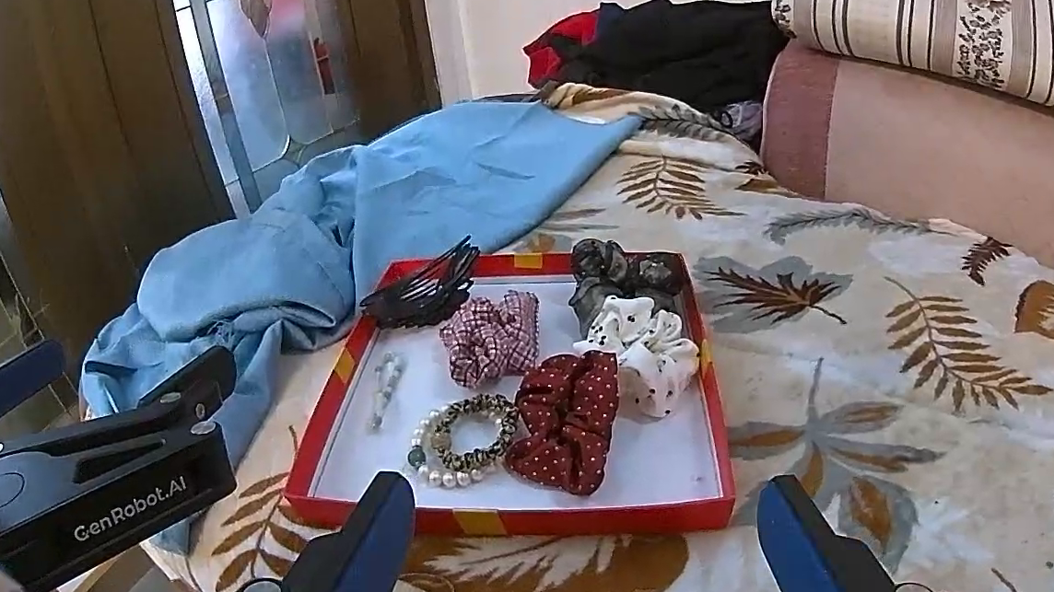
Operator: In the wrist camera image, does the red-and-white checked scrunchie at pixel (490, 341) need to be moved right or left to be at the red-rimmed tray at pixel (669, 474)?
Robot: Right.
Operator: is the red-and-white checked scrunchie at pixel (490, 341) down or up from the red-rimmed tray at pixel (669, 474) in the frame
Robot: Up.
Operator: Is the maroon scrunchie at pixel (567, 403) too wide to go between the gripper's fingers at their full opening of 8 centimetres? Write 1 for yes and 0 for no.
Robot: 0
